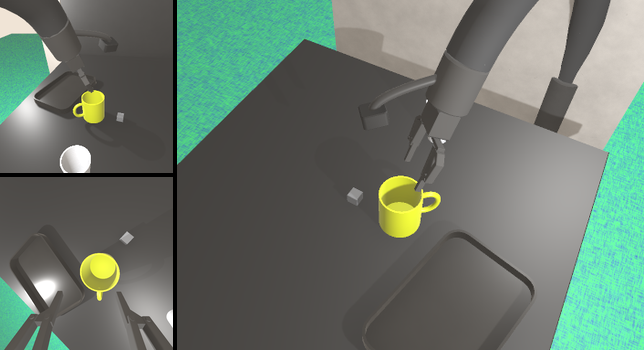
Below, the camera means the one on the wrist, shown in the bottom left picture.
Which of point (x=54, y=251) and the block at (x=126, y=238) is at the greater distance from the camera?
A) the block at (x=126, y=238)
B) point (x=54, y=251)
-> B)
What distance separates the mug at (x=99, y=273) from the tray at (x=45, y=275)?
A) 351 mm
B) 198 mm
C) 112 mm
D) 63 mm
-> B)
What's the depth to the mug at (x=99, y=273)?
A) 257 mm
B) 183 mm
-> A)
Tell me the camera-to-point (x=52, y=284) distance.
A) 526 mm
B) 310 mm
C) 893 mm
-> B)
